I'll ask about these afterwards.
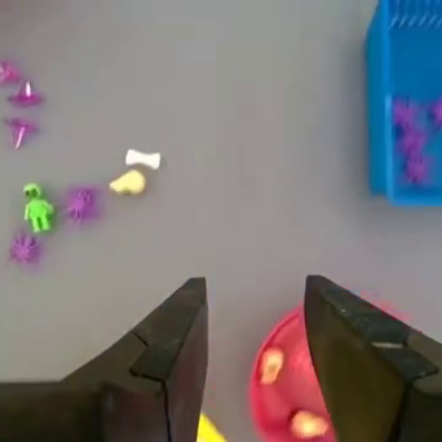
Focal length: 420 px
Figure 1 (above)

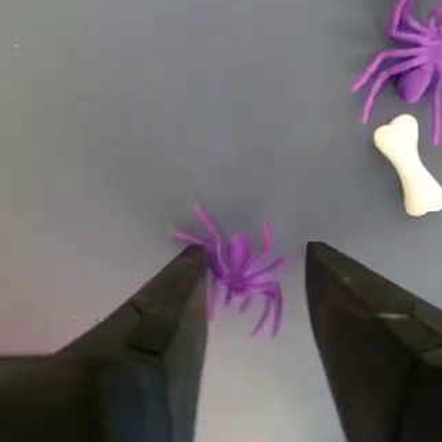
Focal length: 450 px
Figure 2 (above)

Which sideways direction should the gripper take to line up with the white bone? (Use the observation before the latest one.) left
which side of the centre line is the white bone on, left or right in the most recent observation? right
